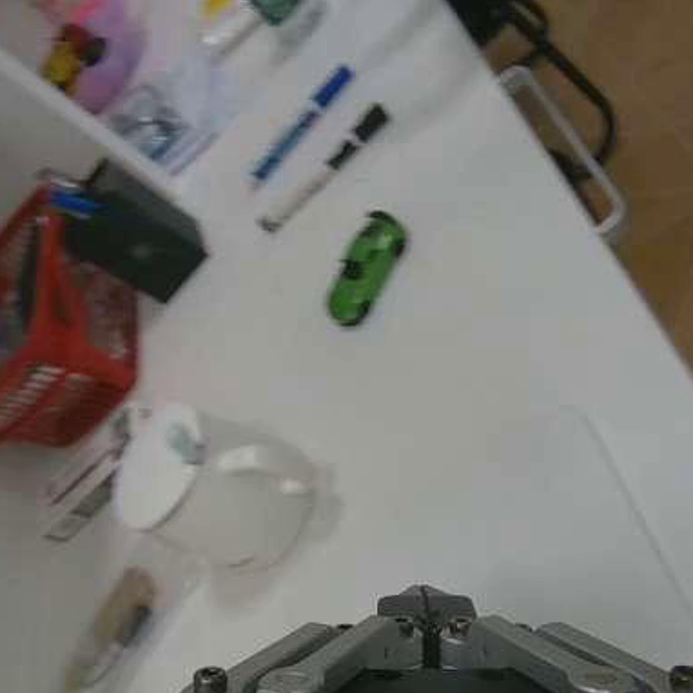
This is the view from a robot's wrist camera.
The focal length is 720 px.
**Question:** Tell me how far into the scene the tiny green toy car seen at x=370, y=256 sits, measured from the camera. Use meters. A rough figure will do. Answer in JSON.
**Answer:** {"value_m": 0.50}

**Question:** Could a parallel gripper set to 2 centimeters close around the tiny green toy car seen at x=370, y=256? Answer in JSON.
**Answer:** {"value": false}

